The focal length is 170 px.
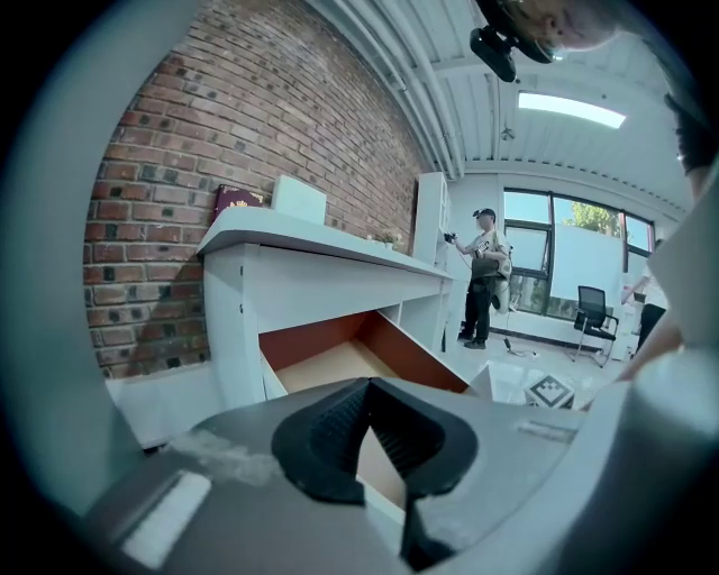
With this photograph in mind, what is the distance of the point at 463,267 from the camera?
241.7 centimetres

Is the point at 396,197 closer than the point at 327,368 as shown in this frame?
No

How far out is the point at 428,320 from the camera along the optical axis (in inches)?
32.73

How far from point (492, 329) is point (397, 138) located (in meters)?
2.868

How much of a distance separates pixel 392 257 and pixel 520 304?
10.684 ft

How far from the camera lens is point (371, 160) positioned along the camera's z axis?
103.1cm

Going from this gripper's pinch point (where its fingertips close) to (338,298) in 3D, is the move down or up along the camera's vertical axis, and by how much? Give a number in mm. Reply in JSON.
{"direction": "up", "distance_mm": 46}

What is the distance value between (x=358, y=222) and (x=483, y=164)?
280.0 centimetres

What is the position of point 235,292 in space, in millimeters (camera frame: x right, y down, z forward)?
(-116, 0, 132)

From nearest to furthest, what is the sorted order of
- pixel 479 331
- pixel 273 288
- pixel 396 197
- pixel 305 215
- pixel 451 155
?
pixel 273 288, pixel 305 215, pixel 396 197, pixel 479 331, pixel 451 155

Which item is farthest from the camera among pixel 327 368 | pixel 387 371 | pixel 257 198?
pixel 257 198

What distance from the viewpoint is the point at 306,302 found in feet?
0.575

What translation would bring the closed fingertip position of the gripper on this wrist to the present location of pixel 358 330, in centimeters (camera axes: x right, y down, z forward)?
(-2.0, 4.3, 30.9)

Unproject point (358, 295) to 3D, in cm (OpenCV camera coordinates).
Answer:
(-0.7, 0.5, 25.0)

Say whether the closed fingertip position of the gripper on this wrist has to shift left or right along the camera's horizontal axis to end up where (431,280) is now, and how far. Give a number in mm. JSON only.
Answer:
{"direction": "right", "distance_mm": 253}

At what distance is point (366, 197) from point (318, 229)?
114.5cm

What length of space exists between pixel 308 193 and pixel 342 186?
31.8 cm

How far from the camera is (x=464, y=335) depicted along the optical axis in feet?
6.376

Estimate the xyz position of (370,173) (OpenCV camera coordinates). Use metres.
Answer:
(0.044, -0.840, 1.047)

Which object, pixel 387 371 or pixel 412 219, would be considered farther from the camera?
pixel 412 219

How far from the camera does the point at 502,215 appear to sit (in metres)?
2.100

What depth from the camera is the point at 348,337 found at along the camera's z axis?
1.310 feet

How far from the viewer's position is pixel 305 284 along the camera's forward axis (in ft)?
0.559

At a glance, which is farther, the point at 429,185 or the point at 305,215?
the point at 429,185

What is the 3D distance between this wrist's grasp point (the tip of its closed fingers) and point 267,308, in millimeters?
107

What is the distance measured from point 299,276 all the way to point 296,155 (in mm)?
786

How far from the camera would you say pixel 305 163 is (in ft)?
2.151
